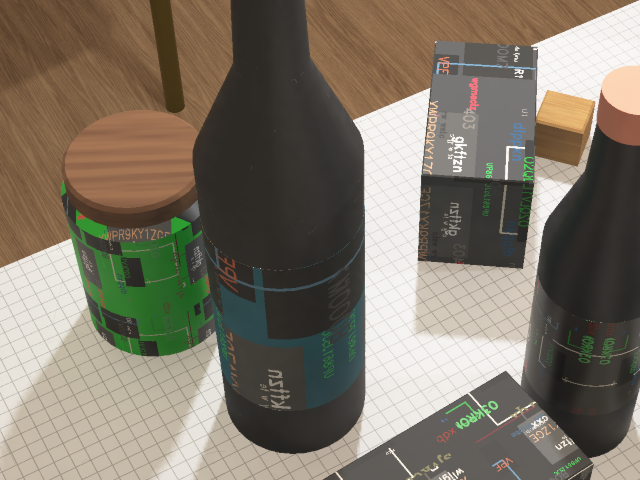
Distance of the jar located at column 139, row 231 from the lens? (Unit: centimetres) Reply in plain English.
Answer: The camera depth at the jar located at column 139, row 231 is 67.6 centimeters.
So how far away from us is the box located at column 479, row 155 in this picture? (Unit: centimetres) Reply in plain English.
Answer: The range from the camera to the box located at column 479, row 155 is 74.9 centimeters.
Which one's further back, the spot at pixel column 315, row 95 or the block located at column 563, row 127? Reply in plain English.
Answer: Measured from the camera, the farther of the spot at pixel column 315, row 95 and the block located at column 563, row 127 is the block located at column 563, row 127.
